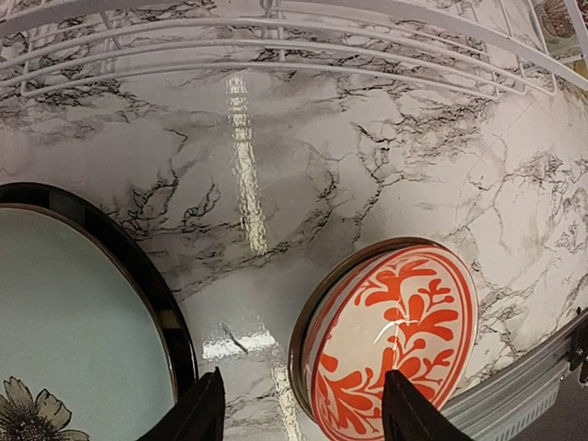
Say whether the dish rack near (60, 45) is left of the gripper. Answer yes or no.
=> Yes.
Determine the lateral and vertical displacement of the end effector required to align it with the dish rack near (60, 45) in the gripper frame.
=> Left by 17.7 cm, up by 14.4 cm.
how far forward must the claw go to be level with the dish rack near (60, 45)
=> 13.1 cm.
